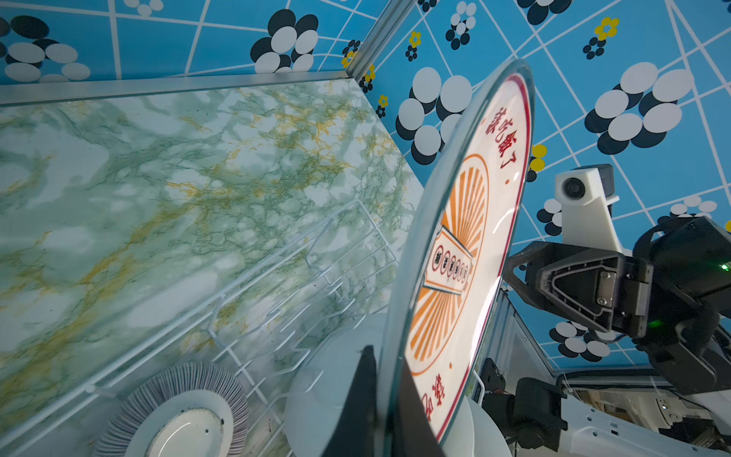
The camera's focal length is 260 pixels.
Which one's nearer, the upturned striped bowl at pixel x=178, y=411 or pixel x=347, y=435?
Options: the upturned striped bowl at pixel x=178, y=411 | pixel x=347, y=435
pixel x=347, y=435
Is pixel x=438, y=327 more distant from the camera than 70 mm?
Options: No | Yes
Yes
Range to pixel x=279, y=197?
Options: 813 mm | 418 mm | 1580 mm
418 mm
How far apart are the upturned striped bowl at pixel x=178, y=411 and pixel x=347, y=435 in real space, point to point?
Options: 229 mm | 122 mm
229 mm
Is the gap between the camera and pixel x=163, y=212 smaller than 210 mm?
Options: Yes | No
No
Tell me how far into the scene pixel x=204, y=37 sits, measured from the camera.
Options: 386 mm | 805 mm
386 mm
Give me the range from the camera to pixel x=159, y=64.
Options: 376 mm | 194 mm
376 mm
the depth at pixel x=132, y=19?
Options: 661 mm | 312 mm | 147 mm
312 mm
